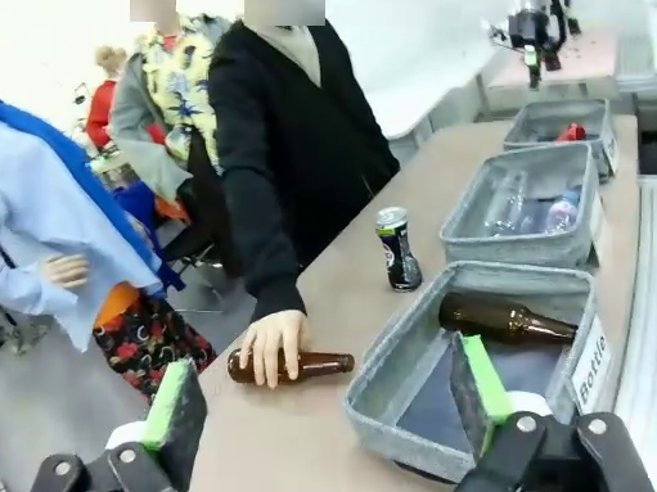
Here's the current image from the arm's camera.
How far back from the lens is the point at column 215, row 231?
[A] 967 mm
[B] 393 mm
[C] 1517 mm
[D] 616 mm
C
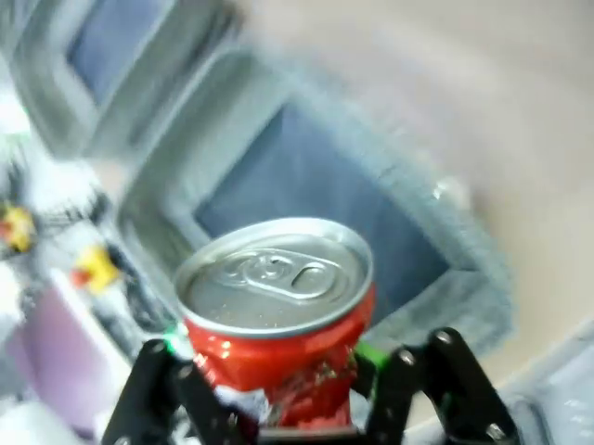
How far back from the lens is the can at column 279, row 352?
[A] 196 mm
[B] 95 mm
B
